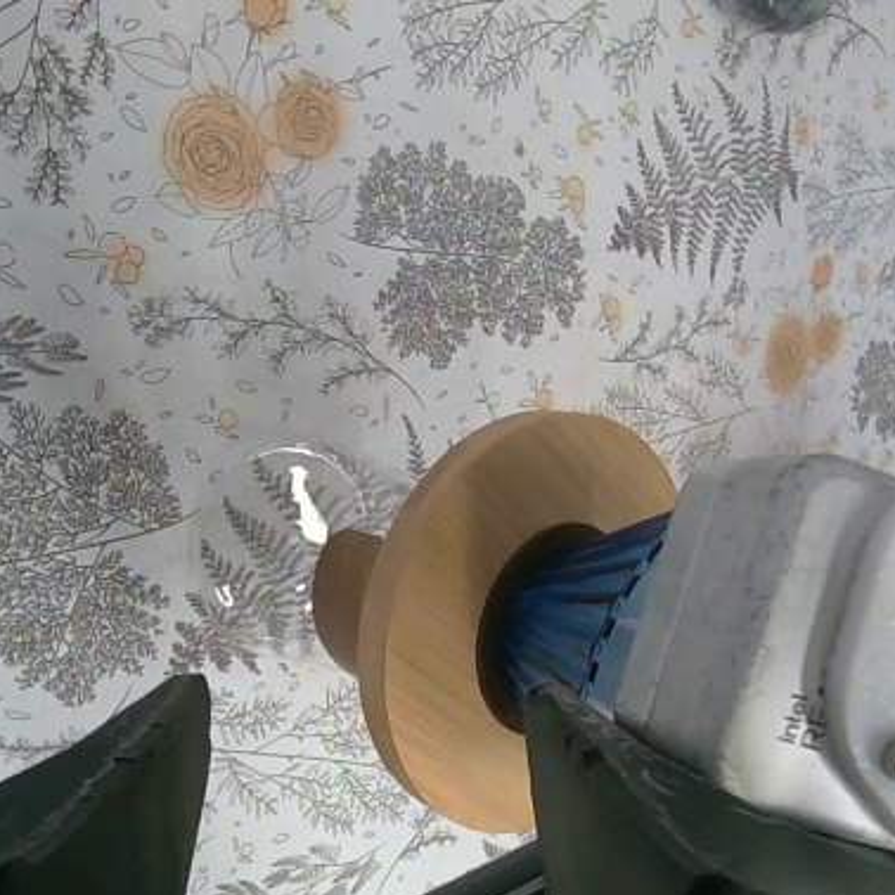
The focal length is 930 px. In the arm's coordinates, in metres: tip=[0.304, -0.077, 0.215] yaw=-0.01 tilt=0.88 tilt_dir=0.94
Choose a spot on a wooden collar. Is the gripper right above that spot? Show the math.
Wooden collar: at (469, 619)
Where the gripper would land: (24, 538)
Error right in the image ≈ 0.072 m
Error up in the image ≈ -0.008 m
Image right, in the arm's axes = (cos(yaw), sin(yaw)) = (cos(-0.01), sin(-0.01)) = (1.000, -0.010)
Image up, in the arm's axes = (-sin(yaw), cos(yaw)) = (0.010, 1.000)
Move = error right × image right + error up × image up = 0.072 × (1.000, -0.010) + (-0.008) × (0.010, 1.000) = (0.072, -0.009) m
Goal = tip + move = (0.304, -0.077) + (0.072, -0.009) = (0.376, -0.086) m
Length of the move = √(0.072² + (-0.009)²) = 0.073 m
Lined up (within 0.02 m)? 0.073 ≥ 0.02, so no
